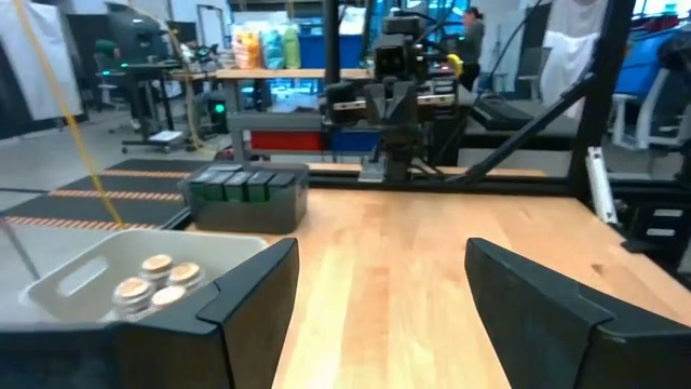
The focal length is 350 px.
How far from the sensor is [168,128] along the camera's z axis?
480.4 centimetres

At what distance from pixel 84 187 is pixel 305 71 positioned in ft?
8.119

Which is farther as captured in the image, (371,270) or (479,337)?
(371,270)

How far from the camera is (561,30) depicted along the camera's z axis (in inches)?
169.01

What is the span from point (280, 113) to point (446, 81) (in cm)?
209.3

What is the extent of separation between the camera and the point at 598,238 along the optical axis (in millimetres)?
554

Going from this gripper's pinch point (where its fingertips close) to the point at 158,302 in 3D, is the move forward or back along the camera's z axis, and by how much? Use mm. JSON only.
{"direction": "forward", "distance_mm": 221}

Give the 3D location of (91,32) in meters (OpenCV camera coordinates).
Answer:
(-3.345, -2.144, 4.495)

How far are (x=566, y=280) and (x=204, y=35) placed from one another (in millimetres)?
5436

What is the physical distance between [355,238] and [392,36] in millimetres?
307

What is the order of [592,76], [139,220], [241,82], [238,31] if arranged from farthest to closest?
[139,220]
[241,82]
[238,31]
[592,76]

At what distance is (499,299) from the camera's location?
0.087 m

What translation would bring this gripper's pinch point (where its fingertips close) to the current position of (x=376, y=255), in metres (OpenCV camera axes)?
(0.031, 0.066, 0.406)

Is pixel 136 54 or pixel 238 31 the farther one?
pixel 136 54

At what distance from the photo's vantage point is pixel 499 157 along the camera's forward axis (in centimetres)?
71.0

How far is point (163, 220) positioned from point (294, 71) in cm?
145.2

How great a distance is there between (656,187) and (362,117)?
64.3 cm

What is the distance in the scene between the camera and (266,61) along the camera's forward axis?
2.301 meters

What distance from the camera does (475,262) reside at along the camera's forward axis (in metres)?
0.100

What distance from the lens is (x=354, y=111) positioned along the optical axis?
524 mm

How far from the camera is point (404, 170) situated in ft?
2.424

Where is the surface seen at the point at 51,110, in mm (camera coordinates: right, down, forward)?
(-4228, -1239, 4918)

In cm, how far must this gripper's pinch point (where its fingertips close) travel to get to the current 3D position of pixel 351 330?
29.5

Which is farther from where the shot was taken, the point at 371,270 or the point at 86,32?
the point at 86,32

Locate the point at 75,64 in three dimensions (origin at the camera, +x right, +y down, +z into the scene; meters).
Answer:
(-3.671, -1.793, 4.640)

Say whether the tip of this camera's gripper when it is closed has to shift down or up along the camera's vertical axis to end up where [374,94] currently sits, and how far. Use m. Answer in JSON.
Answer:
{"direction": "up", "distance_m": 0.162}

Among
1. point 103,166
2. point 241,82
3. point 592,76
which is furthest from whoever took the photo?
point 103,166
